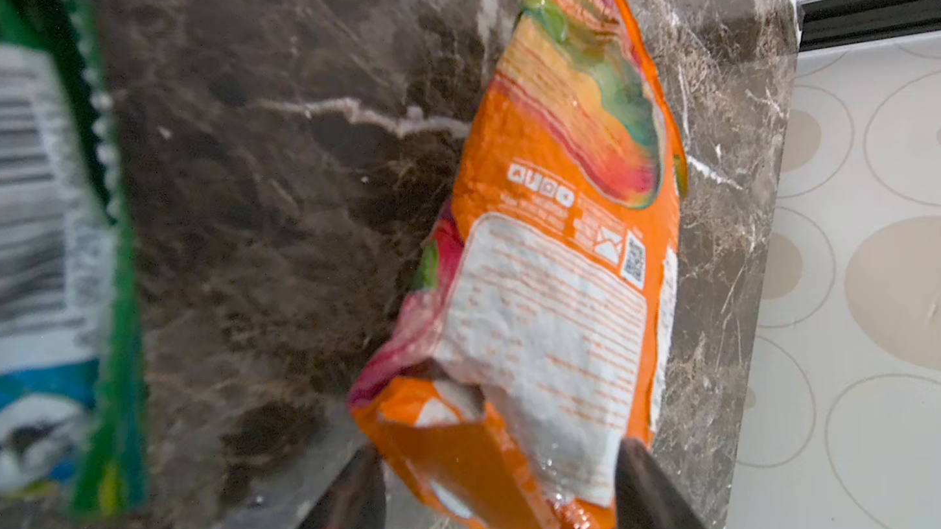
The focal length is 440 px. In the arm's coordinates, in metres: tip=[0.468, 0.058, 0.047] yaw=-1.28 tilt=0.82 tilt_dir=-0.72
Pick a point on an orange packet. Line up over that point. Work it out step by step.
Orange packet: at (565, 249)
Going straight down, the gripper lands at: (495, 466)
Offset right in the picture: about 0.013 m
Offset up in the picture: about 0.043 m
Picture right, in the arm's axes = (cos(yaw), sin(yaw)) = (cos(-1.28), sin(-1.28)) = (0.287, -0.958)
Picture up, in the arm's axes = (-sin(yaw), cos(yaw)) = (0.958, 0.287)
Move = offset right * picture right + offset up * picture up = 0.013 * (0.287, -0.958) + 0.043 * (0.958, 0.287) = (0.045, 0.000) m
Goal = tip + move = (0.468, 0.058) + (0.045, 0.000) = (0.513, 0.058) m
Distance to move = sqrt(0.045^2 + 0.000^2) = 0.045 m
Already lined up (within 0.02 m)? 0.045 >= 0.02, so no
